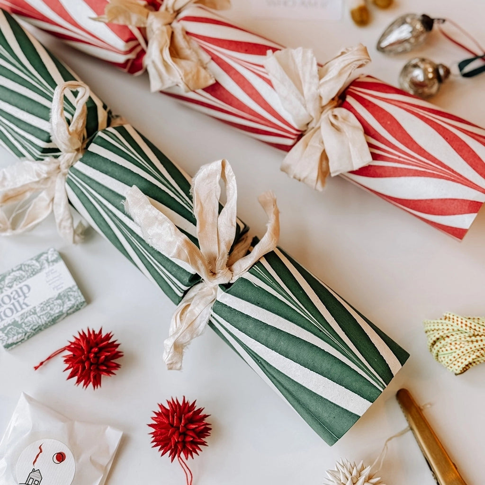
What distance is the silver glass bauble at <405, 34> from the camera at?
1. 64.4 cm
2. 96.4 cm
1

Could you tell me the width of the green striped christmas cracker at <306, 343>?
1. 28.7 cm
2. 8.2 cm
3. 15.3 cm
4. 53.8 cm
2

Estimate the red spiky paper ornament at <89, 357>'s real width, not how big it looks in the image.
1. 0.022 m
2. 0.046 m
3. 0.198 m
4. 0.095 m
2

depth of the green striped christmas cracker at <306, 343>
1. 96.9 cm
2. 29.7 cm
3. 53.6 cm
3

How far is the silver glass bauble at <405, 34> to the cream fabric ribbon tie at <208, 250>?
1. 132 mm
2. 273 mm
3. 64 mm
2

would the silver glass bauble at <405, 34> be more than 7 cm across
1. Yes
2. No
2

